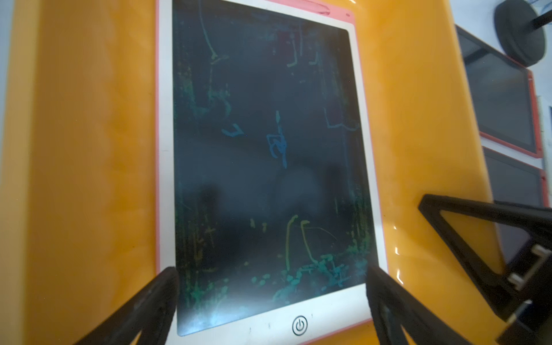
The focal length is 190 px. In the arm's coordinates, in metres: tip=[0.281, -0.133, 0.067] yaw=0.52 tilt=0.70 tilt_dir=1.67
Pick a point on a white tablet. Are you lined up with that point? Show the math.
White tablet: pixel (271, 231)
Spot straight below the gripper: (251, 252)
Offset right in the image ≈ 0.015 m
Offset up in the image ≈ 0.014 m
Image right, in the arm's axes = (cos(yaw), sin(yaw)) = (cos(0.52), sin(0.52)) = (0.868, 0.497)
Image up, in the arm's axes = (-sin(yaw), cos(yaw)) = (-0.497, 0.868)
Move = offset right × image right + offset up × image up = 0.015 × (0.868, 0.497) + 0.014 × (-0.497, 0.868) = (0.006, 0.020) m
Target = tip + move = (0.281, -0.133) + (0.006, 0.020) = (0.287, -0.113) m
Distance to move = √(0.006² + 0.020²) = 0.021 m
Lined up (within 0.02 m)? 0.021 ≥ 0.02, so no
